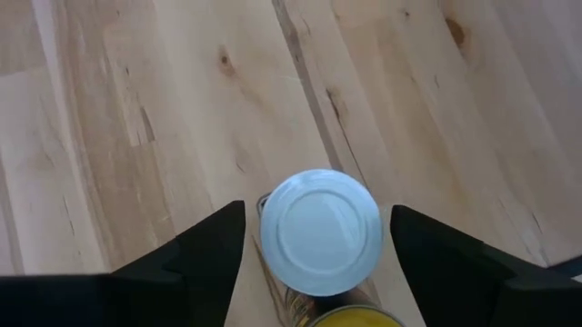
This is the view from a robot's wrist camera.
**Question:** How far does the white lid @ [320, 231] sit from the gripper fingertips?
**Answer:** 6 mm

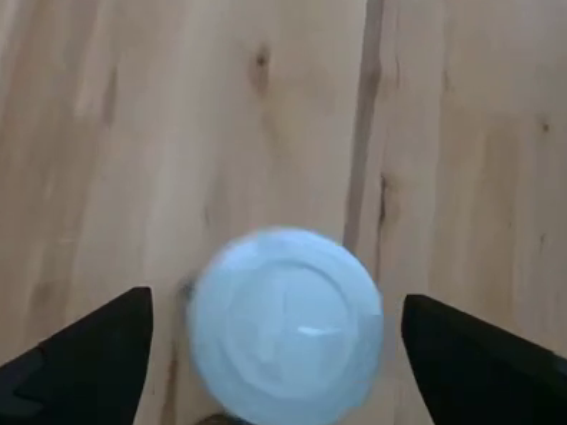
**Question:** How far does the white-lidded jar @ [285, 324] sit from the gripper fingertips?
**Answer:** 7 mm

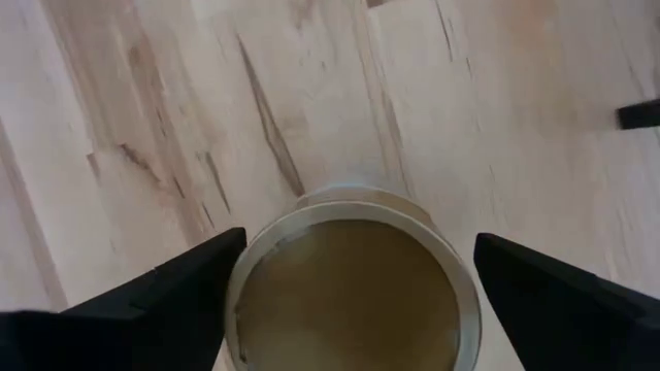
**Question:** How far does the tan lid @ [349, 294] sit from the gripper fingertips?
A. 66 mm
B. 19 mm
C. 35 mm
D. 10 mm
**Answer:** C. 35 mm

